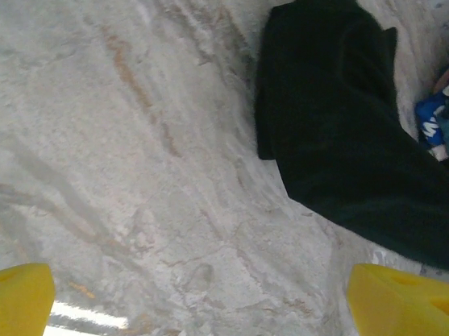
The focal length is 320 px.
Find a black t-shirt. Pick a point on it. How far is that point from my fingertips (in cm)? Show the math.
Where the fingertips would meet: pixel (199, 280), depth ~ 9.3 cm
Black t-shirt: pixel (344, 113), depth ~ 26.1 cm
Ahead = object depth - fingertip depth = 26.1 - 9.3 = 16.8 cm
Right of the fingertips ~ 12.3 cm
Down from the fingertips ~ -7.5 cm
Distance = sqrt(ahead**2 + right**2 + down**2) = sqrt(16.8**2 + 12.3**2 + (-7.5)**2) = 22.1 cm
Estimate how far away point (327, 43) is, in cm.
28.3
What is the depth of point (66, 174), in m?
0.234
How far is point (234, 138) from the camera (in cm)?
33.1
